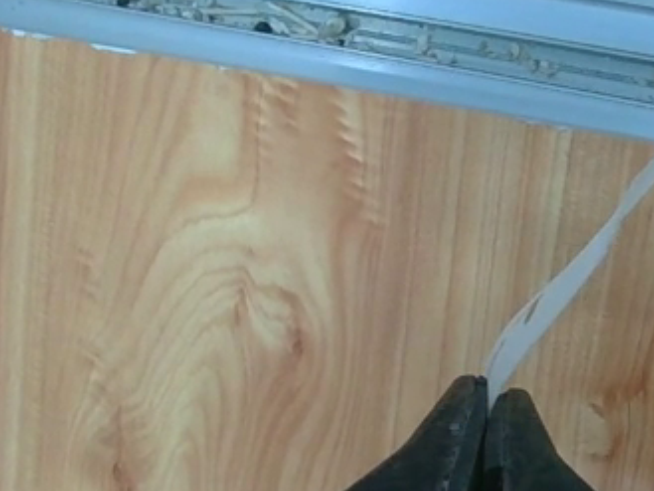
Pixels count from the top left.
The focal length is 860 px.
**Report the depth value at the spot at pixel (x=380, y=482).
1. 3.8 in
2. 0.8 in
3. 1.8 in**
1.

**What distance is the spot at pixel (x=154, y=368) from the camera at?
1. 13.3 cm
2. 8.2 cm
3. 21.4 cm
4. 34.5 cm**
3.

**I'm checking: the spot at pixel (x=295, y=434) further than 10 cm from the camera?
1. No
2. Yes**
2.

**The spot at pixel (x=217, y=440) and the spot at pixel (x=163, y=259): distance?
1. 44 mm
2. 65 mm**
1.

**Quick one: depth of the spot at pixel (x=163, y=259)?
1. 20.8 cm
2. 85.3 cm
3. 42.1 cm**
1.

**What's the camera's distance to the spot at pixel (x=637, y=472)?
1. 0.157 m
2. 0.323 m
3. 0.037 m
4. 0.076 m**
1.

